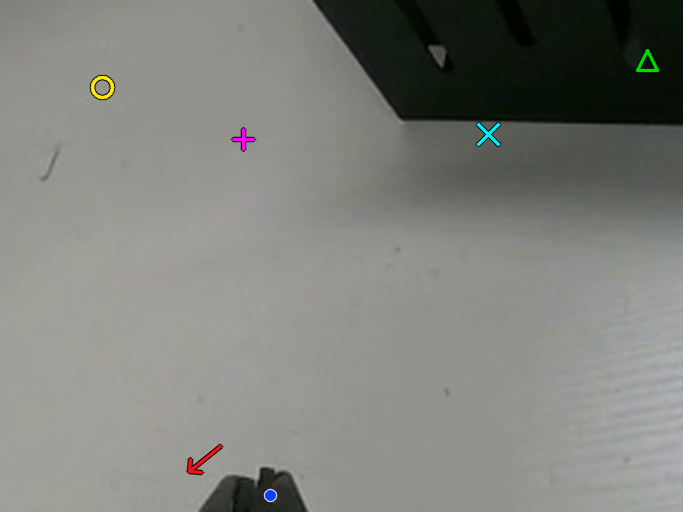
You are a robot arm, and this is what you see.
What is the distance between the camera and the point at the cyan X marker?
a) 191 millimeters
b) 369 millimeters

b

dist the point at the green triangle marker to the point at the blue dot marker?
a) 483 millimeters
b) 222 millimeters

b

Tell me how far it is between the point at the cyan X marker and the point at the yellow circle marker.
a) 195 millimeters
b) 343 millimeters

a

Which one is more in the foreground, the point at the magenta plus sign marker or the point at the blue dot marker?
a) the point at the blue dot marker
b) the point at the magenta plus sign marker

a

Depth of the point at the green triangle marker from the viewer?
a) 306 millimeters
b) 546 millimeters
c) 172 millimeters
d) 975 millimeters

a

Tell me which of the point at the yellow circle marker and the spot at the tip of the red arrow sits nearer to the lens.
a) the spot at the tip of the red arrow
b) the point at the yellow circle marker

a

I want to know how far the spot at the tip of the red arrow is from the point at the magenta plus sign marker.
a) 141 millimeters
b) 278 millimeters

a

